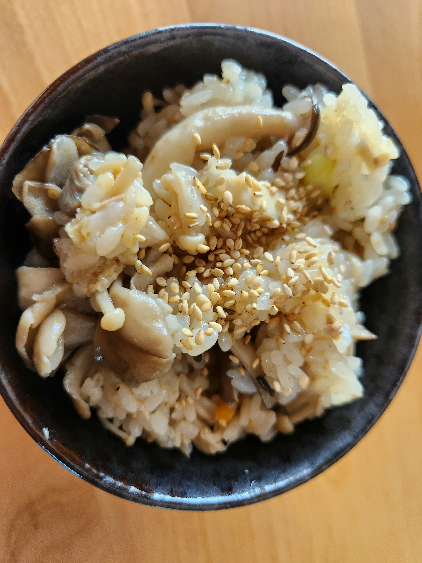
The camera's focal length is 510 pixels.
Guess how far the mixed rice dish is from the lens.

4.9 in

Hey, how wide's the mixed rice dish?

4.1 in

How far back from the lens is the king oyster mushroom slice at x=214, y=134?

4.8 in

